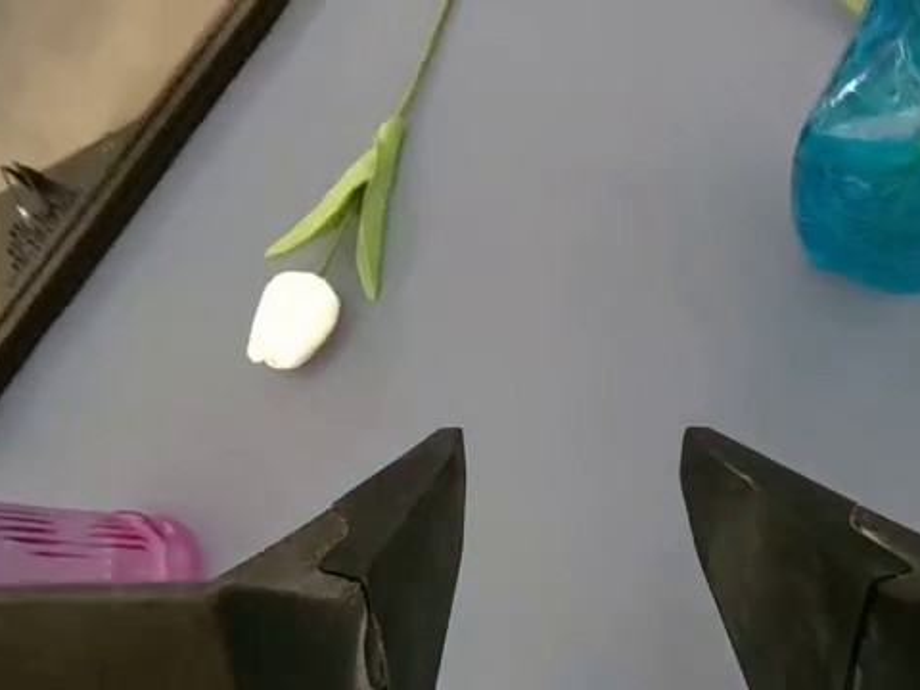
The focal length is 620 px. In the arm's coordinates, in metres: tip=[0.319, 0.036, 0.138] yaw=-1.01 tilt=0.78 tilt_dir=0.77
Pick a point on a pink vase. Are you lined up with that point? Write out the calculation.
Pink vase: pixel (41, 547)
Where the gripper would land if lowered vertically: (621, 548)
Offset right in the image ~ -0.205 m
Offset up in the image ~ -0.003 m
Image right, in the arm's axes = (cos(yaw), sin(yaw)) = (cos(-1.01), sin(-1.01)) = (0.532, -0.847)
Image up, in the arm's axes = (-sin(yaw), cos(yaw)) = (0.847, 0.532)
Move = offset right * image right + offset up * image up = -0.205 * (0.532, -0.847) + (-0.003) * (0.847, 0.532) = (-0.112, 0.172) m
New position = tip + move = (0.319, 0.036) + (-0.112, 0.172) = (0.207, 0.208) m
Distance to move = sqrt((-0.112)**2 + 0.172**2) = 0.205 m
Lined up (within 0.02 m)? 0.205 >= 0.02, so no
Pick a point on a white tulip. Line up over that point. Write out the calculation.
White tulip: pixel (296, 319)
Where the gripper would land if lowered vertically: (621, 548)
Offset right in the image ~ -0.137 m
Offset up in the image ~ 0.100 m
Image right, in the arm's axes = (cos(yaw), sin(yaw)) = (cos(-1.01), sin(-1.01)) = (0.532, -0.847)
Image up, in the arm's axes = (-sin(yaw), cos(yaw)) = (0.847, 0.532)
Move = offset right * image right + offset up * image up = -0.137 * (0.532, -0.847) + 0.100 * (0.847, 0.532) = (0.012, 0.169) m
New position = tip + move = (0.319, 0.036) + (0.012, 0.169) = (0.331, 0.205) m
Distance to move = sqrt(0.012**2 + 0.169**2) = 0.169 m
Lined up already (within 0.02 m)? 0.169 >= 0.02, so no
